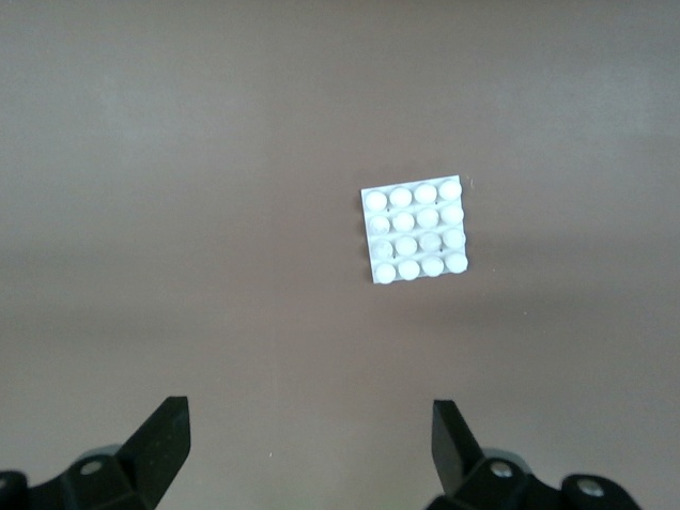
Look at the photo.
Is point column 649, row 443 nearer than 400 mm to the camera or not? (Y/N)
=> N
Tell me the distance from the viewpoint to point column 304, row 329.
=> It's roughly 573 mm from the lens.
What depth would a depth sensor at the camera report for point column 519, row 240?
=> It's roughly 549 mm from the lens.
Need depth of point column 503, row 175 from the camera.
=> Around 532 mm.
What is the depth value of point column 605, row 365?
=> 584 mm from the camera.
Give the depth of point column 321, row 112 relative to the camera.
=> The camera is 515 mm from point column 321, row 112.
